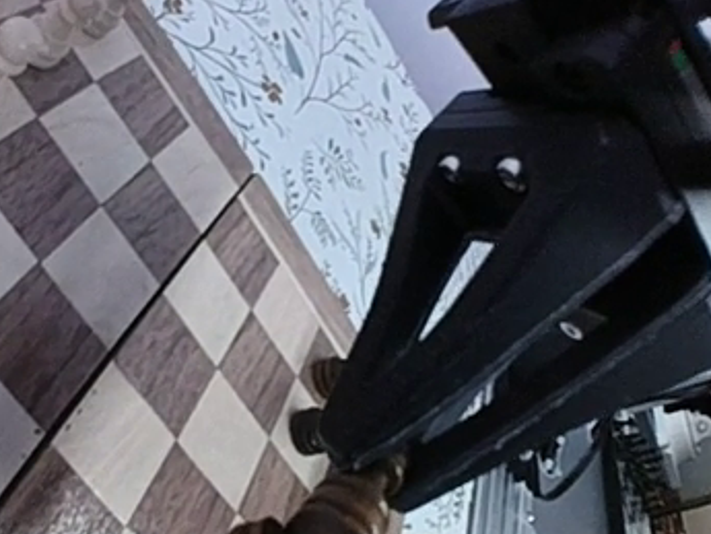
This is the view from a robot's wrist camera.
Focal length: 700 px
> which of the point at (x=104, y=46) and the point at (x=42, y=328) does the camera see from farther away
The point at (x=104, y=46).
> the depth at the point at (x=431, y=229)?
153 millimeters.
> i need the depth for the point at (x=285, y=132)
353 millimeters.
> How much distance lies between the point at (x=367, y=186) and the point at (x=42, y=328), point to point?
292 millimeters.
